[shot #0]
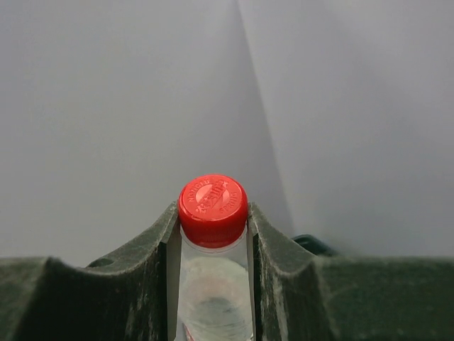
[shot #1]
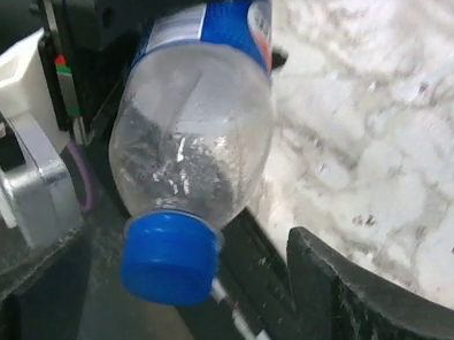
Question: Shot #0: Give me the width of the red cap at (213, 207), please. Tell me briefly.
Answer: 29 mm or so.

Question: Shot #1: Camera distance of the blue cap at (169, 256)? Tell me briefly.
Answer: About 135 mm from the camera.

